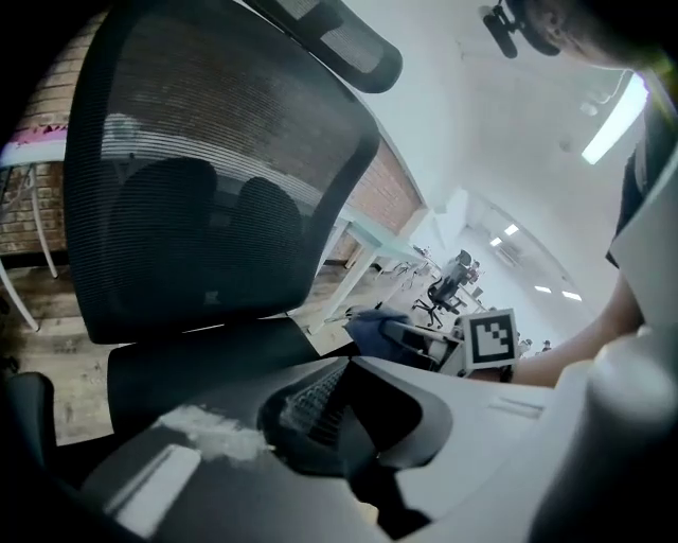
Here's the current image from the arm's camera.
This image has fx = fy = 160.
The point at [382, 158] is how far from the camera?
Answer: 124.4 centimetres
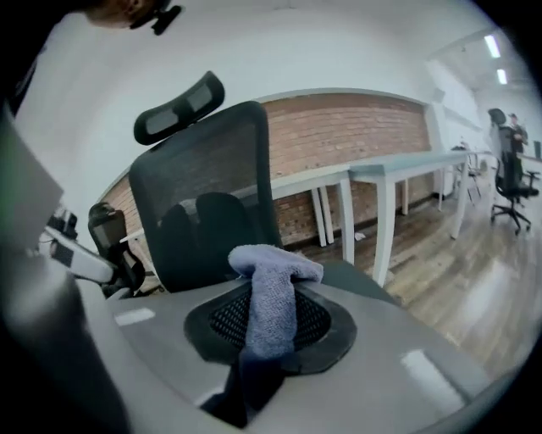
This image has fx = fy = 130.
The point at [287, 136] is how far from the camera?
Answer: 97.1 centimetres
